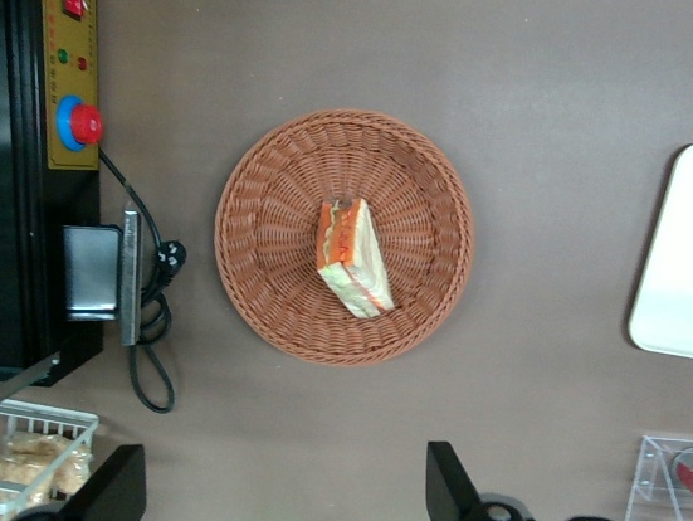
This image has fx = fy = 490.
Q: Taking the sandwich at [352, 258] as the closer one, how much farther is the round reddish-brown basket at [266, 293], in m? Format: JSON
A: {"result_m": 0.120}
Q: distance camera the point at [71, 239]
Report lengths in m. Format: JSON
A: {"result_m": 0.527}
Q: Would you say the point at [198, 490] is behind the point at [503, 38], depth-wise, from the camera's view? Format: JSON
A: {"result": true}
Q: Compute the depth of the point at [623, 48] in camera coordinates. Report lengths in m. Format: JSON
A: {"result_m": 0.559}
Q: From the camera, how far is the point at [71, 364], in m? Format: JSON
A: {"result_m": 0.551}
